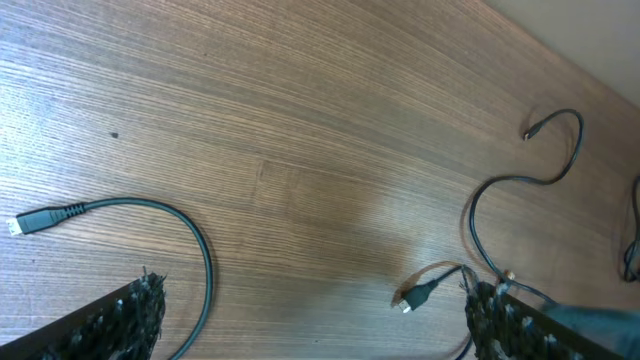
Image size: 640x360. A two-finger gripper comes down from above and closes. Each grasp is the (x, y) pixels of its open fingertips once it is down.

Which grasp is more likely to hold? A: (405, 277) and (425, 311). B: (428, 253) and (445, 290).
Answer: A

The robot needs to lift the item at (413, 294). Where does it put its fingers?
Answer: [[409, 280], [423, 306]]

